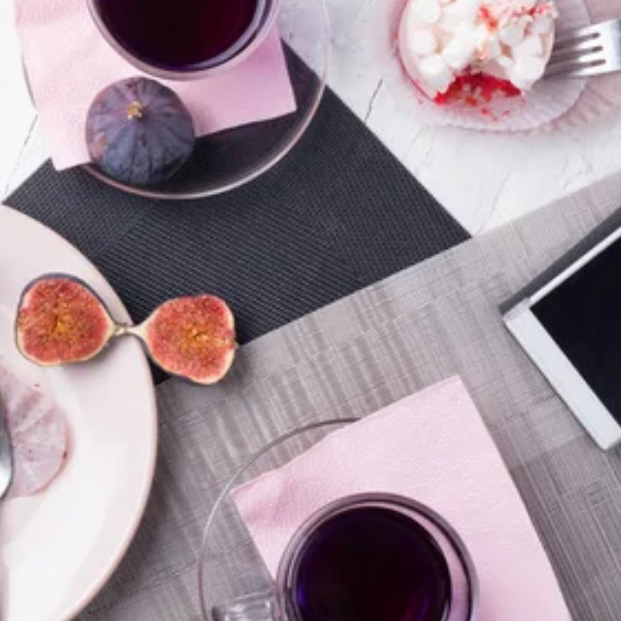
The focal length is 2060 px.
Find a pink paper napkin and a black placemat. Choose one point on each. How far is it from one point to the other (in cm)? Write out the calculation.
Pink paper napkin: pixel (438, 480), depth ≈ 88.4 cm
Black placemat: pixel (255, 226), depth ≈ 91.0 cm
Difference across the image ≈ 13.4 cm
Depth difference = 91.0 - 88.4 = 2.6 cm
Distance = sqrt(difference across the image^2 + depth difference^2) = sqrt(13.4^2 + 2.6^2) = 13.6 cm
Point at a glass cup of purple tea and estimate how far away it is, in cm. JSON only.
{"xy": [370, 597], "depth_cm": 85.9}
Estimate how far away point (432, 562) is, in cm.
85.4
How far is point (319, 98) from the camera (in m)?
0.899
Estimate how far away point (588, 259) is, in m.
0.887
